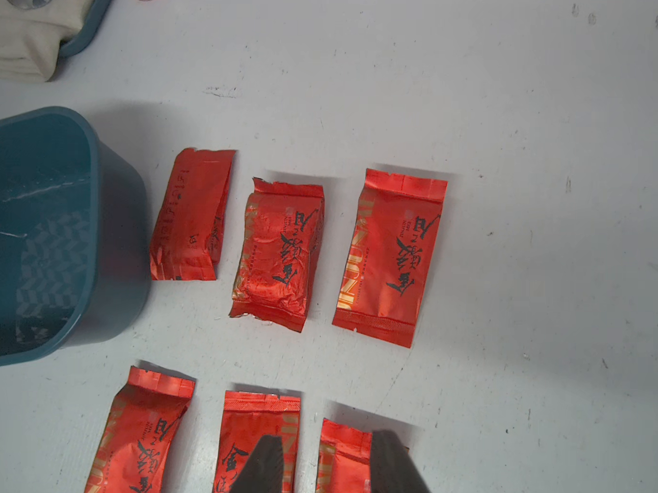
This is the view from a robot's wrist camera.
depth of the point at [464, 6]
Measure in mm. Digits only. 270
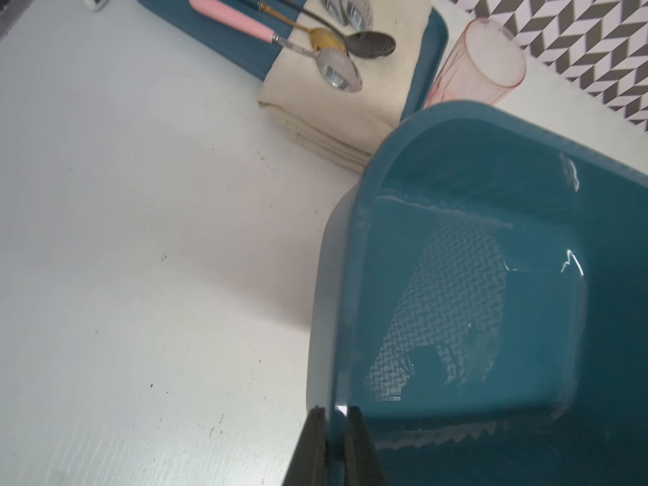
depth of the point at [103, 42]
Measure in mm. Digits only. 261
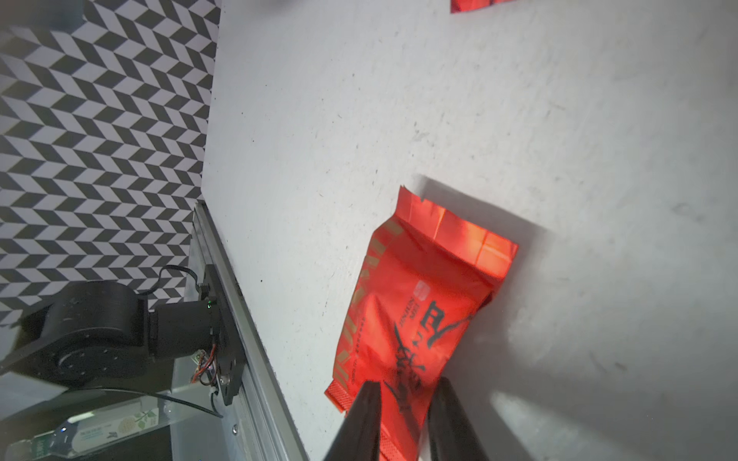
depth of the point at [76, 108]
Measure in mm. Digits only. 396
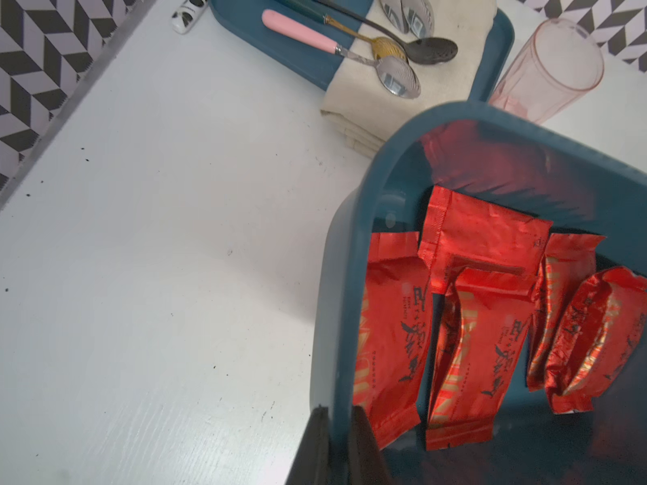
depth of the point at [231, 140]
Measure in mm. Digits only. 291
